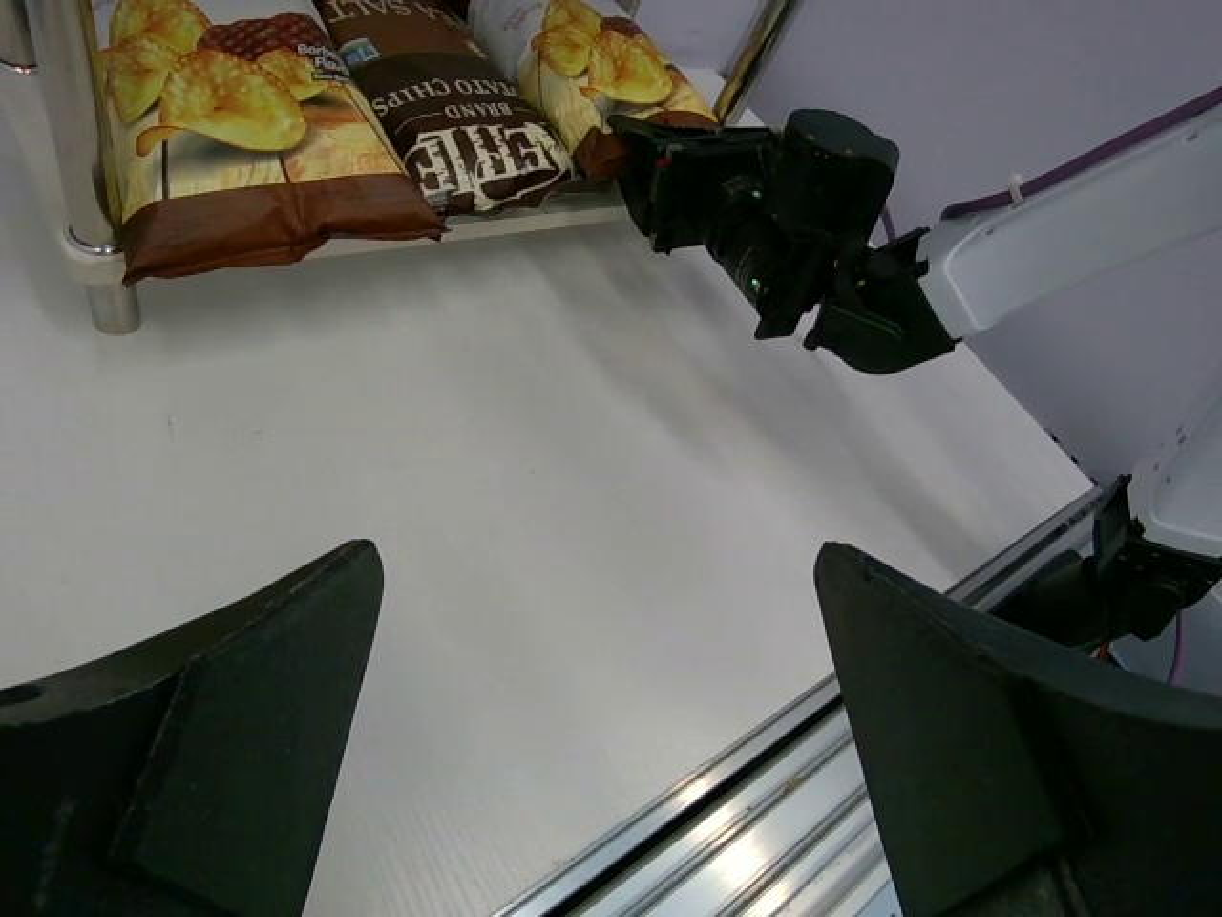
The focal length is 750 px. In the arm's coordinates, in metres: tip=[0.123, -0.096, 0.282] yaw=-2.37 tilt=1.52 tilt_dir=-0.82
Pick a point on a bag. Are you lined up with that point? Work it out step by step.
Bag: pixel (252, 151)
Going straight down, the gripper lands at: (400, 828)
Offset right in the image ≈ -0.151 m
Offset up in the image ≈ 0.306 m
Image right, in the arm's axes = (cos(yaw), sin(yaw)) = (cos(-2.37), sin(-2.37)) = (-0.717, -0.697)
Image up, in the arm's axes = (-sin(yaw), cos(yaw)) = (0.697, -0.717)
Move = offset right × image right + offset up × image up = -0.151 × (-0.717, -0.697) + 0.306 × (0.697, -0.717) = (0.322, -0.114) m
Target = tip + move = (0.123, -0.096) + (0.322, -0.114) = (0.445, -0.210) m
Length of the move = √(0.322² + (-0.114)²) = 0.342 m
Lined up (within 0.02 m)? 0.342 ≥ 0.02, so no
